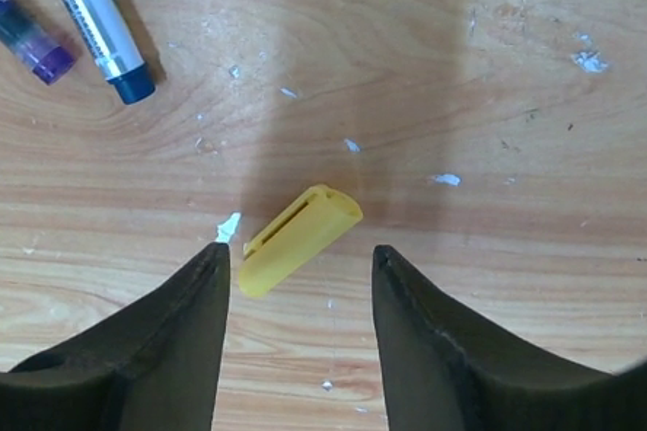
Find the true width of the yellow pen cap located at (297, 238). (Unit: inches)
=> Probably around 0.6 in.
